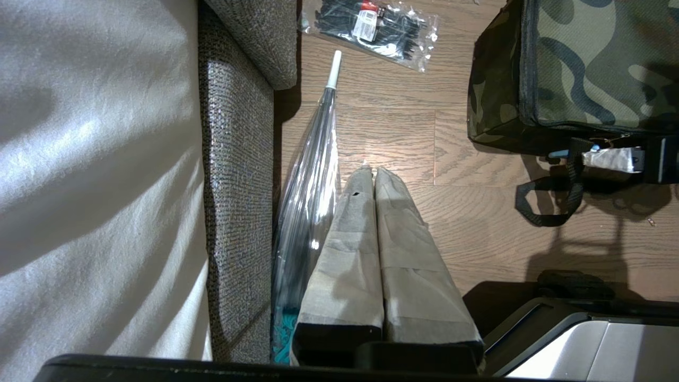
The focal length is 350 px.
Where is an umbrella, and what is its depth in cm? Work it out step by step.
Pixel: (312, 189)
Opposite edges: (271, 349), (335, 96)
Size in the image = √((335 - 271)² + (349 - 96)²) = 261 px
True size ≈ 41.0 cm
Depth = focal length · true size / size in the image = 350 · 41.0 / 261 = 55.0 cm
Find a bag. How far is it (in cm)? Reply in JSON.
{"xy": [574, 84], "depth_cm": 42.2}
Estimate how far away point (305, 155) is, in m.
0.571
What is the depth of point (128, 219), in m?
0.178
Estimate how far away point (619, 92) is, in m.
0.418
